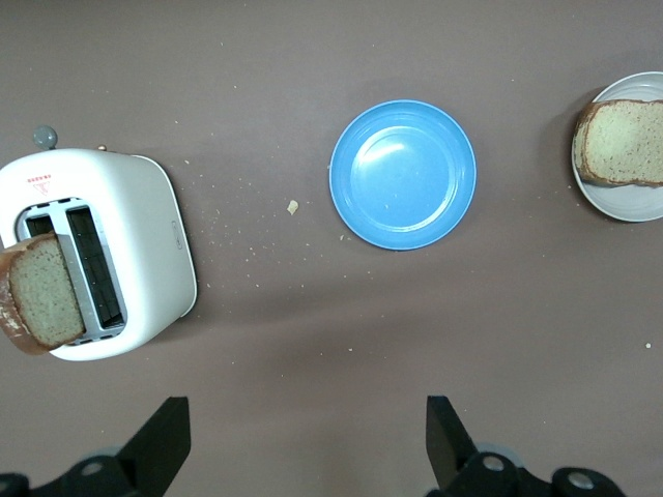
If you kept only the pixel columns with index below width / 2, would the toaster still be visible? Answer: yes
Nudging the toaster sideways with fingers on its left side in the camera's view: away from the gripper or toward the gripper? Answer: toward the gripper
